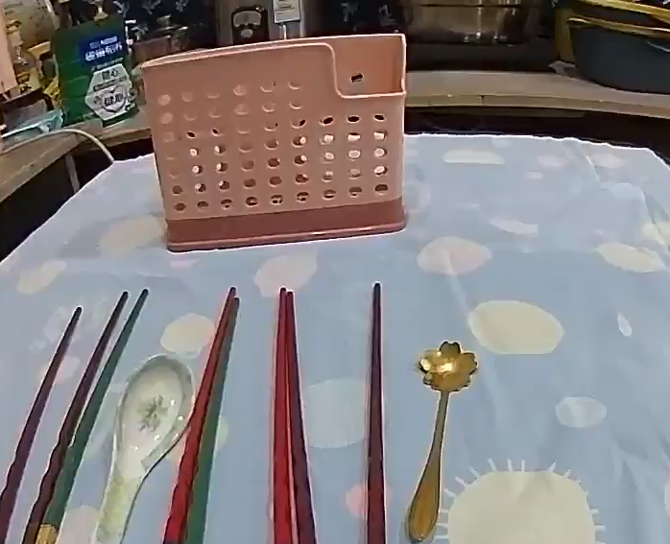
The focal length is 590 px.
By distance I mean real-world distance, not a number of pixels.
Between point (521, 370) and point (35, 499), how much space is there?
0.253 meters

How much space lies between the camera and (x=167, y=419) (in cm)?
28.0

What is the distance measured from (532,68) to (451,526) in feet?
3.018

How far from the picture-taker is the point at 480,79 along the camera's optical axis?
2.940 feet

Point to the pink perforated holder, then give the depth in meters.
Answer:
(281, 146), 0.417 meters

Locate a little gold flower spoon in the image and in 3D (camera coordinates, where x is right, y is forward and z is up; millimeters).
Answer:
[435, 448], at (43, 248, -77)

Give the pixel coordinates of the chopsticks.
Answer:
(299,477)

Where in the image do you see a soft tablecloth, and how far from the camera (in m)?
(641, 381), 0.270 m

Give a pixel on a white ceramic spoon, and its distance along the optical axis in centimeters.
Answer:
[132, 458], 25.9 centimeters

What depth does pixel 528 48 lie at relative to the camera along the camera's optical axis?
37.00 inches

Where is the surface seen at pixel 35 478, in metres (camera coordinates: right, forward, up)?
(-0.156, 0.262, -0.091)

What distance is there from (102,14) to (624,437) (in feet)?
4.297

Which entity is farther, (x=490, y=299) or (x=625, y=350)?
(x=490, y=299)

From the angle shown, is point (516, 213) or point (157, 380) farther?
point (516, 213)

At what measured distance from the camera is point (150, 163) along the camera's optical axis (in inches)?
27.06

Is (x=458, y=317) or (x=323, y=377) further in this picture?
(x=458, y=317)

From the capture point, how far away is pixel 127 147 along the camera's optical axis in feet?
2.874

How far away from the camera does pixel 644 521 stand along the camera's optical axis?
0.651 ft

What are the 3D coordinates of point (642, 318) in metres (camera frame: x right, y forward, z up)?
(0.180, 0.319, -0.021)

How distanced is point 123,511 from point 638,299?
31.2 centimetres

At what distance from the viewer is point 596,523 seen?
0.202 metres

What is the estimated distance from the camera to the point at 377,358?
30.7cm
